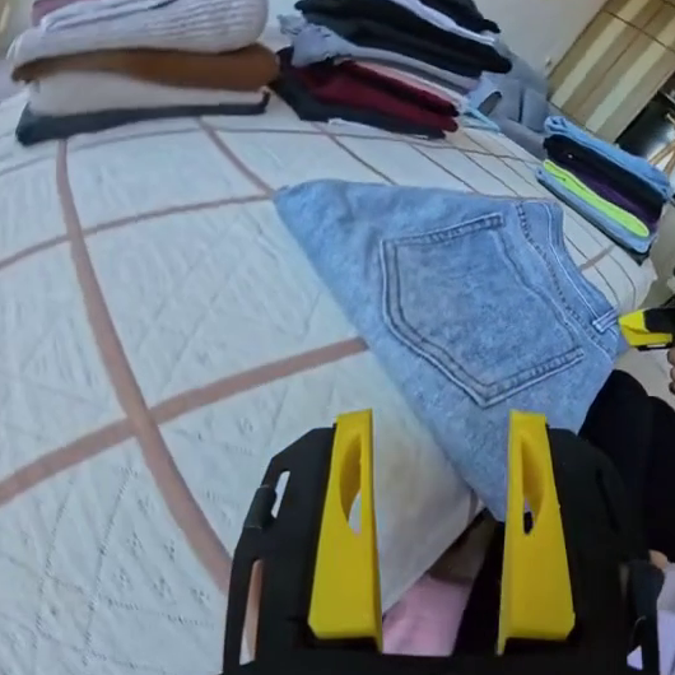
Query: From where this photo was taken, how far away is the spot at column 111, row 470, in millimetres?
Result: around 171 millimetres
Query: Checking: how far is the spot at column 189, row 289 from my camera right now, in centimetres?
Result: around 27 centimetres
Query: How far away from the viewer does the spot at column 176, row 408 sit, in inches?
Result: around 8 inches
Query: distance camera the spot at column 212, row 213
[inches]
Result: around 14 inches
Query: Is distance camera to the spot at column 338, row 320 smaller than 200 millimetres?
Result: no
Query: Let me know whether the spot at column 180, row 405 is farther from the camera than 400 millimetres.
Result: no
